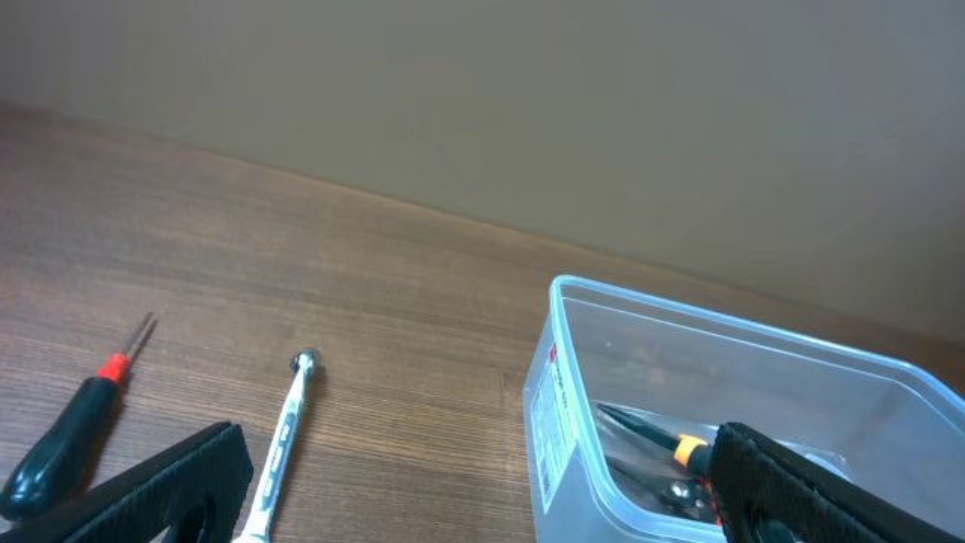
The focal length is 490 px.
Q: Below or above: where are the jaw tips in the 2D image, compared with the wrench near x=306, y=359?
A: below
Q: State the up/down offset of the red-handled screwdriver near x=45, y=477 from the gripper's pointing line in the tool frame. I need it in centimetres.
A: 10.2 cm down
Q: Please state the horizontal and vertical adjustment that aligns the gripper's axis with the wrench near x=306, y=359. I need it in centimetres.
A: 11.6 cm to the left, 12.0 cm down
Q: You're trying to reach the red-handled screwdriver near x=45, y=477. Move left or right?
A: left
